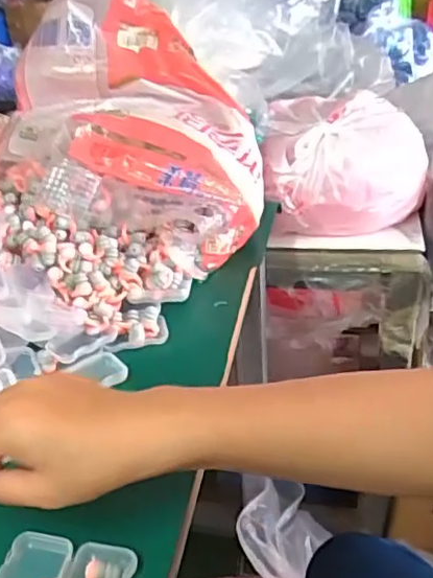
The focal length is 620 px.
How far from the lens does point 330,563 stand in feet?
1.89

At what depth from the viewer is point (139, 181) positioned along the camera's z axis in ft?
1.90

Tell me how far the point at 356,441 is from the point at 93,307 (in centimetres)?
26.3

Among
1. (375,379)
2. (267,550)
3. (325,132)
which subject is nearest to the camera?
(375,379)

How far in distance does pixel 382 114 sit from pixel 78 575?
0.65m

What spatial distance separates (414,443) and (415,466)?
0.01 m

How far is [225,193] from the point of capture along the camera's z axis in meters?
0.57

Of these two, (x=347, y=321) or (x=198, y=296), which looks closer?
(x=198, y=296)

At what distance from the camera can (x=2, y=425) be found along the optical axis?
0.31m

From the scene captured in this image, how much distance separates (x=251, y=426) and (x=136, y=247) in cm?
28.0

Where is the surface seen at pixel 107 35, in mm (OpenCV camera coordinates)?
(-117, -272, 677)

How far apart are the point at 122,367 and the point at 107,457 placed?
0.17m

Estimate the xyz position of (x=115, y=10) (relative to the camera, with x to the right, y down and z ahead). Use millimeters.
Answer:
(-109, -297, 676)

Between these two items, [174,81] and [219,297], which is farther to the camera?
[174,81]

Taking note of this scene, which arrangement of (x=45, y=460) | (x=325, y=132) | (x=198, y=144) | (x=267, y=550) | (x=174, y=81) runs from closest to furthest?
1. (x=45, y=460)
2. (x=198, y=144)
3. (x=174, y=81)
4. (x=325, y=132)
5. (x=267, y=550)

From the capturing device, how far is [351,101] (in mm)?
803

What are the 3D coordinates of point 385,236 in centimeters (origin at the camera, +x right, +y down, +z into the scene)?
(20.6, -6.3, 78.2)

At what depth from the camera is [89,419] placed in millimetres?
325

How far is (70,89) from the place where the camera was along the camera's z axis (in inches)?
26.48

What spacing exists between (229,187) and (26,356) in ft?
0.78

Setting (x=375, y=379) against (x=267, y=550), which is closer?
(x=375, y=379)

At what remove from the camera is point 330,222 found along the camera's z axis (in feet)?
2.53

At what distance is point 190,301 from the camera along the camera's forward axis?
1.792 ft
